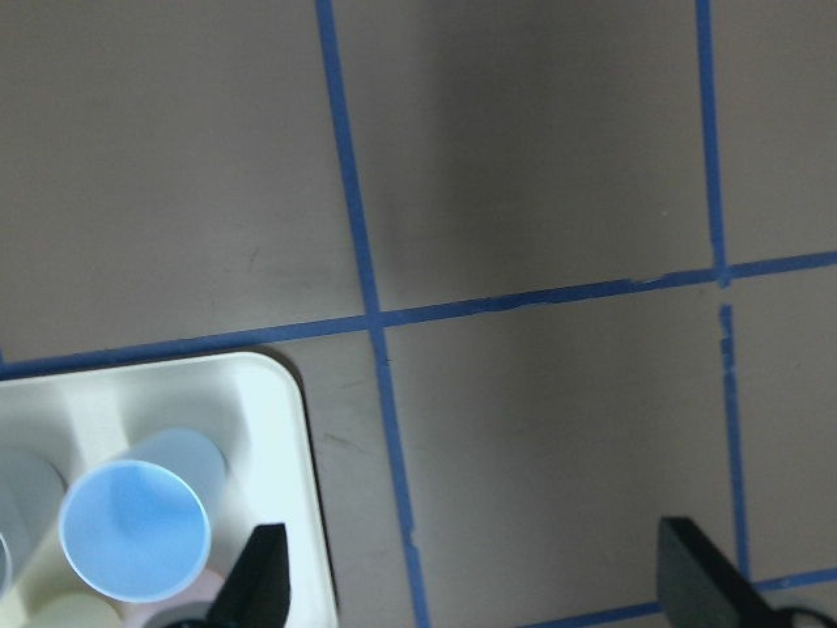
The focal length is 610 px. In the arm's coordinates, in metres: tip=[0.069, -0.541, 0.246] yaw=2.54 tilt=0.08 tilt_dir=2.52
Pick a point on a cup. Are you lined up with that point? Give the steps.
Cup: pixel (135, 530)
Going straight down, the gripper lands at: (412, 360)
Error right in the picture ≈ -0.171 m
Error up in the picture ≈ -0.091 m
Picture right, in the arm's axes = (cos(yaw), sin(yaw)) = (cos(2.54), sin(2.54)) = (-0.824, 0.566)
Picture up, in the arm's axes = (-sin(yaw), cos(yaw)) = (-0.566, -0.824)
Move = error right × picture right + error up × picture up = -0.171 × (-0.824, 0.566) + (-0.091) × (-0.566, -0.824) = (0.192, -0.022) m
Target = tip + move = (0.069, -0.541) + (0.192, -0.022) = (0.261, -0.563) m
Length of the move = √(0.192² + (-0.022)²) = 0.193 m
Lined up (within 0.02 m)? 0.193 ≥ 0.02, so no
